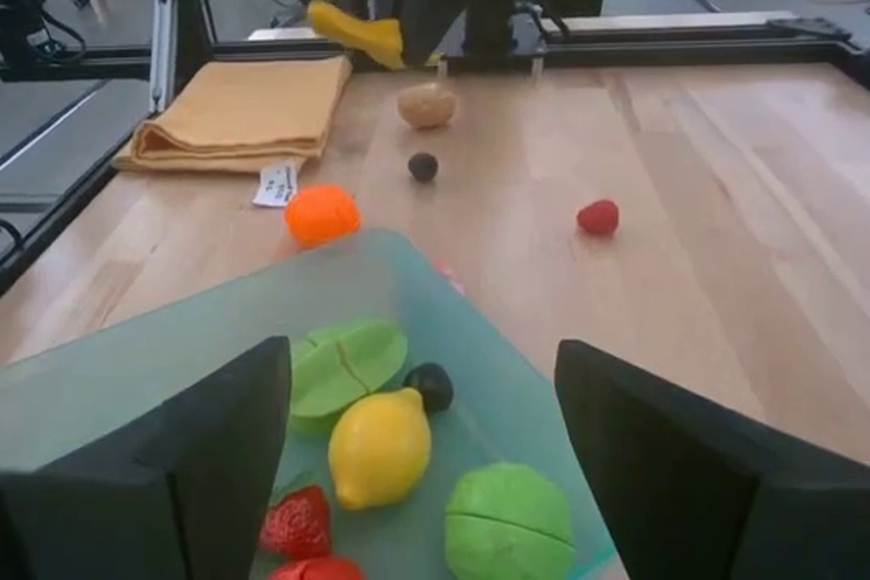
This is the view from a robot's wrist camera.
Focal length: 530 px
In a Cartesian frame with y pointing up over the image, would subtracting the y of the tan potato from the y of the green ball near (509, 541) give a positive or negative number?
Negative.
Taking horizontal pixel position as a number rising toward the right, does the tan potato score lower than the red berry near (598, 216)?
Yes.
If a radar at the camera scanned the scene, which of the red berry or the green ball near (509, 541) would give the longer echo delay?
The red berry.
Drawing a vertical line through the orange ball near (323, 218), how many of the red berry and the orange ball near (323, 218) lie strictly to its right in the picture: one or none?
One.
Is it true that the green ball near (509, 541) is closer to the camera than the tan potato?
Yes.
